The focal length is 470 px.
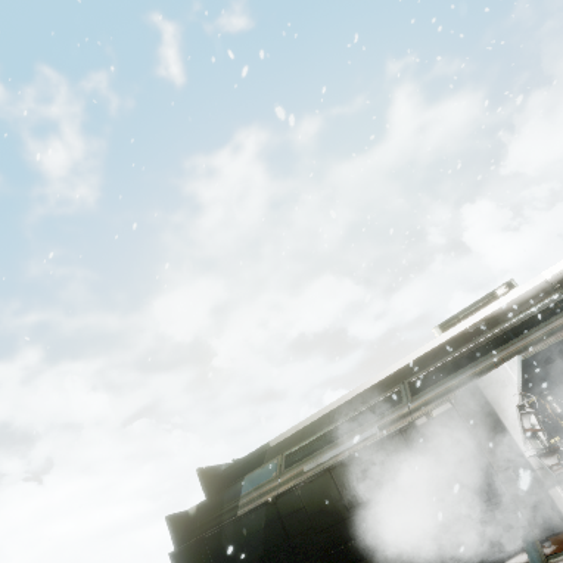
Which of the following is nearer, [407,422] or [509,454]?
[509,454]

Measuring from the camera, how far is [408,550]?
28.1 feet

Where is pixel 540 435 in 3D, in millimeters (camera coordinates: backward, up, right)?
(-8232, -2720, 4428)

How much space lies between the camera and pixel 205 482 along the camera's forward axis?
13926 mm

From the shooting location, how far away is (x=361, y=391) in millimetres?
12973

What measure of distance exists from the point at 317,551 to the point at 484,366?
5.06 meters

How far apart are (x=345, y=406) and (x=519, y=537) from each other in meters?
5.37

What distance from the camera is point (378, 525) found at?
8942mm

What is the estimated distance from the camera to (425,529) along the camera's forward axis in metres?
8.50

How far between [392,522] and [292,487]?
7.39 feet

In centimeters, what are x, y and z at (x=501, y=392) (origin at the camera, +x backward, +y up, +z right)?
(-800, -192, 365)

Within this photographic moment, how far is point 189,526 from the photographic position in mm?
12032

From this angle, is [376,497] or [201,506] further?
[201,506]

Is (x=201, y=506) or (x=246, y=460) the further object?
(x=246, y=460)

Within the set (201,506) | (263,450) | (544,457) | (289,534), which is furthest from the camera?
(263,450)

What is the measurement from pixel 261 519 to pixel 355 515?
2.31 meters

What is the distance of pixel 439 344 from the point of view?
12.0m

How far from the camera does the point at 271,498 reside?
33.6 feet

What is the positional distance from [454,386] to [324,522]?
12.6ft

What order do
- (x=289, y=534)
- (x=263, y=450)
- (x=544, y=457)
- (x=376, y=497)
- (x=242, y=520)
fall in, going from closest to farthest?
(x=544, y=457), (x=376, y=497), (x=289, y=534), (x=242, y=520), (x=263, y=450)

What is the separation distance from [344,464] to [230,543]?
3543 mm

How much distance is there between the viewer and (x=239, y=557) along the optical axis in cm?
1033

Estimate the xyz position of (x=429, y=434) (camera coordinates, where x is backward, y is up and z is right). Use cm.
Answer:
(-908, -301, 283)
